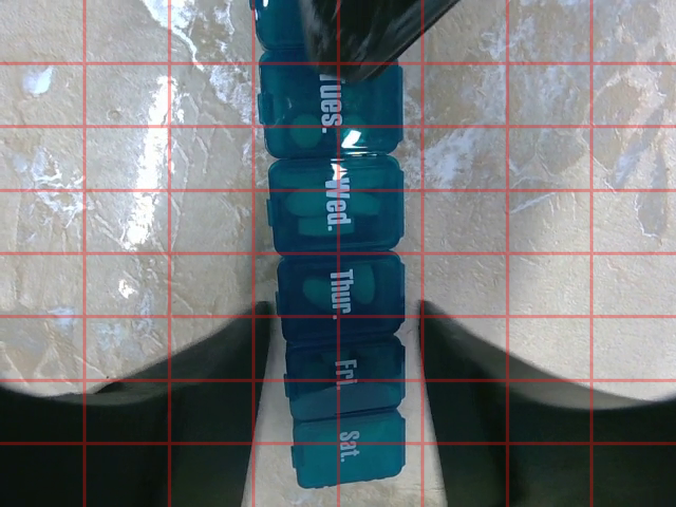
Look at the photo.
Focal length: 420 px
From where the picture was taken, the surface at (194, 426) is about 7.4 centimeters away.
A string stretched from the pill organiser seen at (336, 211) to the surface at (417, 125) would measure 4.7 centimeters.
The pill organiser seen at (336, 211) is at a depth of 12.2 centimeters.
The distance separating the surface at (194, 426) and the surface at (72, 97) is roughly 11.1 centimeters.
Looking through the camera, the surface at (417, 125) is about 14.2 centimeters away.
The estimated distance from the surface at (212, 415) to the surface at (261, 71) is 8.8 centimeters.
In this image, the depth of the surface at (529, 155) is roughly 15.1 centimeters.
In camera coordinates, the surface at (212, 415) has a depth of 8.3 centimeters.
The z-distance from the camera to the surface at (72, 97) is 12.6 centimeters.
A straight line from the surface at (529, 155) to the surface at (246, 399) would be 12.7 centimeters long.
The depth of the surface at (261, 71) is 11.3 centimeters.
